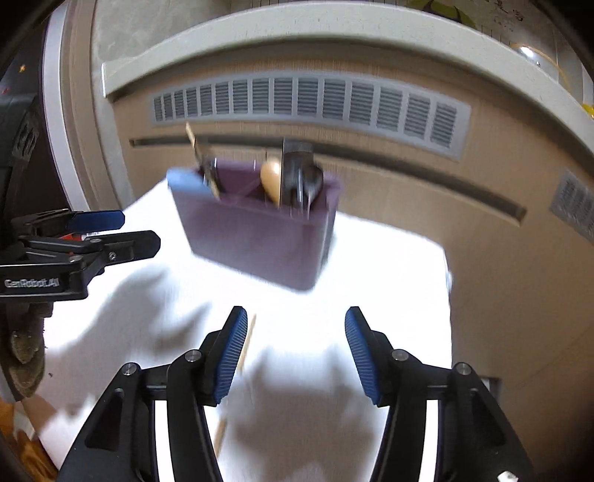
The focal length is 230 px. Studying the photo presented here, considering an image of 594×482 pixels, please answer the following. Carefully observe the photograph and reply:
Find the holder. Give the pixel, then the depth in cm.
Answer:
(256,237), 21.8 cm

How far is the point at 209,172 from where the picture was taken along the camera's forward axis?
0.275m

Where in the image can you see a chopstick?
(246, 345)

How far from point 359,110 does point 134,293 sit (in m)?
0.380

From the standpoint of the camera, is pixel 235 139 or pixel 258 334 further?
pixel 235 139

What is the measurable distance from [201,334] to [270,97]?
32.8 centimetres

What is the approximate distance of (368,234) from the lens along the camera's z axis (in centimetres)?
33.1

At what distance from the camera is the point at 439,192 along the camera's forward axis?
0.275 meters

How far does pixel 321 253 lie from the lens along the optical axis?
0.727 ft

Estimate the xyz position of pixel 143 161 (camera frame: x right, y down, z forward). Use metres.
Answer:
(-0.409, -0.241, 0.477)

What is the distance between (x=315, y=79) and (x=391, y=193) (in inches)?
7.83

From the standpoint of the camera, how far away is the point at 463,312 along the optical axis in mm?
377

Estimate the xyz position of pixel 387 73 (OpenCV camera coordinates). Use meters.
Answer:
(0.115, -0.223, 0.206)

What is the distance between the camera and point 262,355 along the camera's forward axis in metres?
0.198

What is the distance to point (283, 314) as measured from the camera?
233mm

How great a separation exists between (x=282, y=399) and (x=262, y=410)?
0.79 inches

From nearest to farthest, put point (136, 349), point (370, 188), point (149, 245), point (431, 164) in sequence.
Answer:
point (149, 245) → point (136, 349) → point (431, 164) → point (370, 188)

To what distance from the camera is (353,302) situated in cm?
24.5
